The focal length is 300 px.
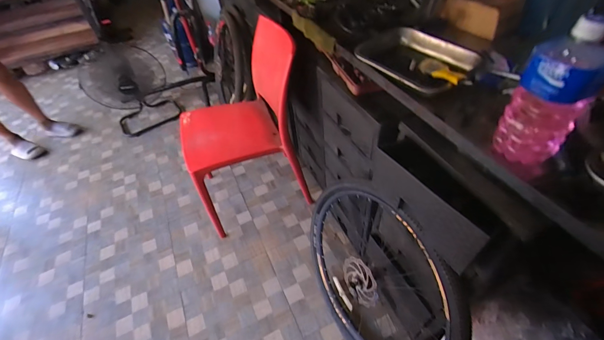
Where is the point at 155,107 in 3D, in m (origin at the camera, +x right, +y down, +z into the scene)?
(-1.141, -0.487, 2.315)

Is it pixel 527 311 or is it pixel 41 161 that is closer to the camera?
pixel 527 311

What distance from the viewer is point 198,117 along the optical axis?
4.710 feet

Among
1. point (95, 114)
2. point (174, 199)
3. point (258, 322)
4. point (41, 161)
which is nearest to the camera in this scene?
point (258, 322)

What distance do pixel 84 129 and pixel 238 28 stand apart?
1.372 m

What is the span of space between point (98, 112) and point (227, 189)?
1.428 metres

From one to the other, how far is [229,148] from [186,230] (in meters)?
0.467

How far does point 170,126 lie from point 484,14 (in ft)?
6.572

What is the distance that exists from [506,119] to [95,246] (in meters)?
1.756

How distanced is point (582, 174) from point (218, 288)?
1.250 meters

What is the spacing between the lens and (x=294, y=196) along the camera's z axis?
5.139ft

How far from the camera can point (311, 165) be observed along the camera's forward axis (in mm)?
1652

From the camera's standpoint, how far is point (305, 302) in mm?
1195

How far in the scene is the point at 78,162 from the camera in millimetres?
1939

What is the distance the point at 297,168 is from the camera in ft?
4.345

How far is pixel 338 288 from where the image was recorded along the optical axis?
44.51 inches

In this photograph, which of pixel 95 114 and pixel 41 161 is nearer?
pixel 41 161

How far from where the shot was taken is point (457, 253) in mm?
610

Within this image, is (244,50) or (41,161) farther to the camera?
(41,161)

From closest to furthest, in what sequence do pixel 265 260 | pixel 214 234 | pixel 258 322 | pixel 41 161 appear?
pixel 258 322, pixel 265 260, pixel 214 234, pixel 41 161

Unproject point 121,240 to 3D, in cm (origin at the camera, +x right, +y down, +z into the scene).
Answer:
(-90.6, 35.6, 149.4)

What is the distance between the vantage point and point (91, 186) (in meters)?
1.785

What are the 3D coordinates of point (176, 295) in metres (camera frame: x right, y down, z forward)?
(-0.537, 0.539, 1.278)
